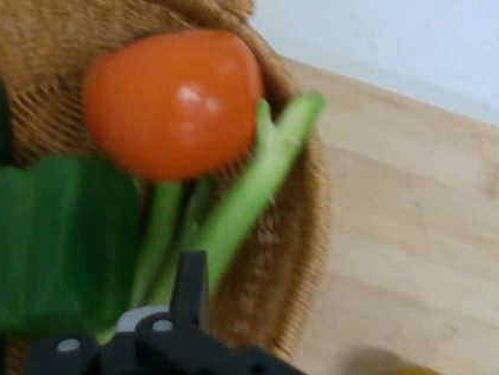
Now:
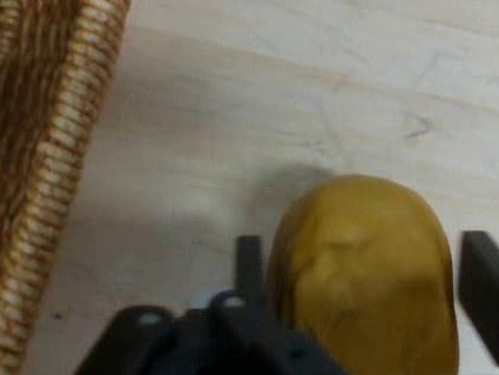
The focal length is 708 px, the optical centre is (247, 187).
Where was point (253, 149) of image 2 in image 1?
[352, 341]
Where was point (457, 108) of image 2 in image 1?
[475, 326]
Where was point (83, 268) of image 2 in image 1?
out of view
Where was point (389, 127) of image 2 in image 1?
[434, 334]
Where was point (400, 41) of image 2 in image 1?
[443, 282]
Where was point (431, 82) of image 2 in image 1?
[461, 309]
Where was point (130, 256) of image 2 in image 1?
out of view
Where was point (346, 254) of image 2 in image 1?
out of view
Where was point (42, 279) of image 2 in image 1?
out of view
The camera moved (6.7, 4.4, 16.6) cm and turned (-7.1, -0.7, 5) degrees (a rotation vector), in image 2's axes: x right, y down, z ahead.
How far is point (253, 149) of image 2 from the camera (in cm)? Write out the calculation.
Match in image 1: (352, 341)
Lens distortion: small
Corrected for the turn = (352, 341) rotated by (7.1, 0.7, -5) degrees = (368, 242)
Shift in x = 368 - 253 = 115 px
Pixels from centre = 368 - 247 = 121 px
Depth = (focal length * move right - pixels from centre * move ahead) / shift = (708 * 6.7 - 121 * 16.6) / 115 = (4743.6 - 2008.6) / 115 = 2735 / 115 = 23.8 cm
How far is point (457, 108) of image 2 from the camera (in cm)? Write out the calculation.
Match in image 1: (475, 326)
Lens distortion: small
Corrected for the turn = (475, 326) rotated by (7.1, 0.7, -5) degrees = (489, 217)
Shift in y = 217 - 108 = 109 px
Pixels from centre = 217 - 187 = 30 px
Depth = (focal length * move down - pixels from centre * move ahead) / shift = (708 * 4.4 - 30 * 16.6) / 109 = (3115.2 - 498) / 109 = 2617.2 / 109 = 24.0 cm
